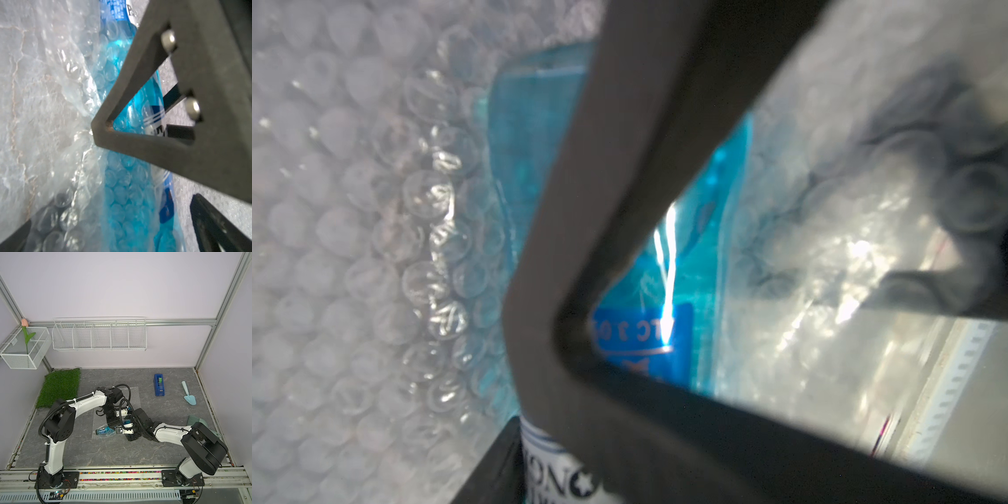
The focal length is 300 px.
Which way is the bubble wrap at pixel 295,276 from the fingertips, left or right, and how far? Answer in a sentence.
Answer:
Centering the tool tip on the bubble wrap at pixel 295,276 calls for a sideways translation of 0.081m to the left.
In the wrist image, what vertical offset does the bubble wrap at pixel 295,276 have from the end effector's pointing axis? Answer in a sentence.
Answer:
In the gripper frame, the vertical correction needed to align with the bubble wrap at pixel 295,276 is 0.050m up.
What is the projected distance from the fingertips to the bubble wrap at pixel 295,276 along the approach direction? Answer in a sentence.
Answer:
Only counting the approach direction, the bubble wrap at pixel 295,276 is forward of the fingertip plane by 0.005m.
